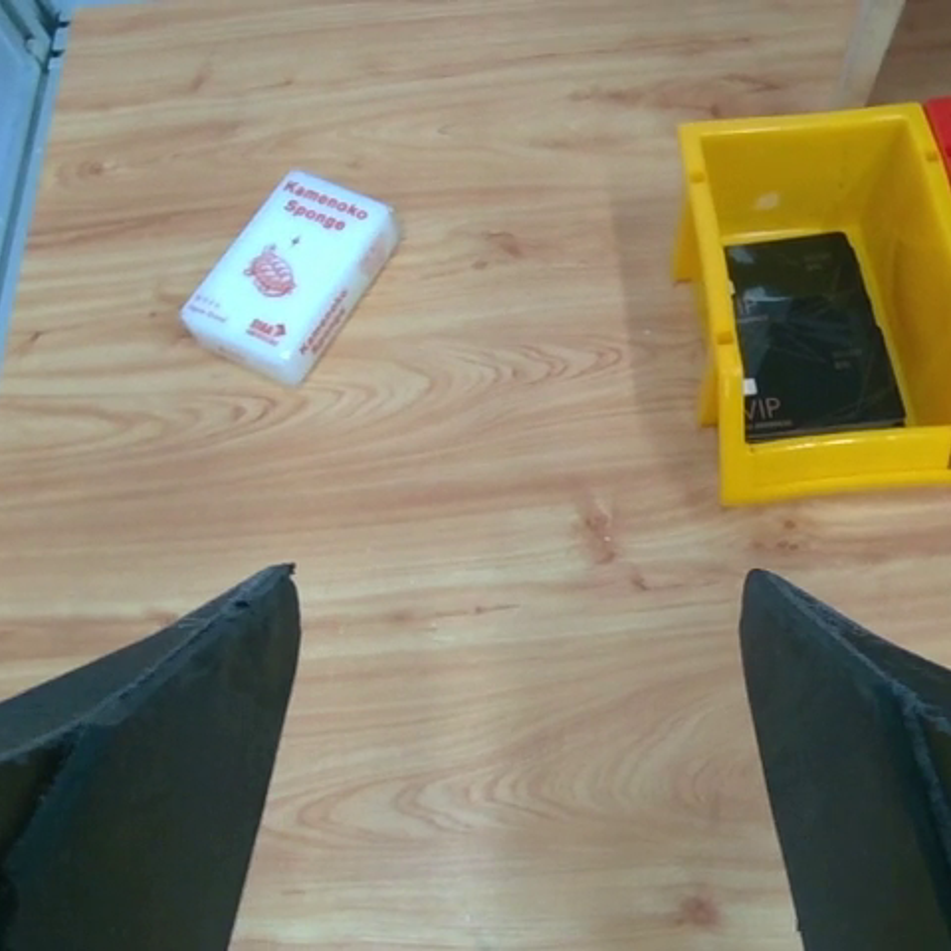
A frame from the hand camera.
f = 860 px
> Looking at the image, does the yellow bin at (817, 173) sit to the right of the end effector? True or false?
True
